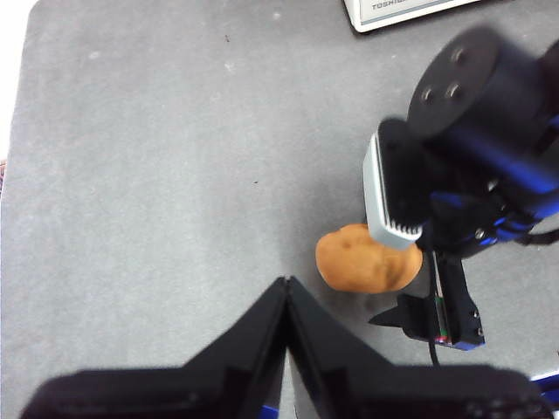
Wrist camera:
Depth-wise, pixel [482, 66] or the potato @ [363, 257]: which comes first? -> Pixel [482, 66].
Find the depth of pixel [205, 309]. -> Approximately 15.9 inches.
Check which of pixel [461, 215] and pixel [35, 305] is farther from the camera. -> Pixel [35, 305].
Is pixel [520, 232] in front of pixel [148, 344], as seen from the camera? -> Yes.
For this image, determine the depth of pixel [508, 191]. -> Approximately 8.0 inches.
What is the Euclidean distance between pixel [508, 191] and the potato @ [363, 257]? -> Approximately 6.2 inches.
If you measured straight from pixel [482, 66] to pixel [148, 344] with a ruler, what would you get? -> Approximately 14.8 inches.
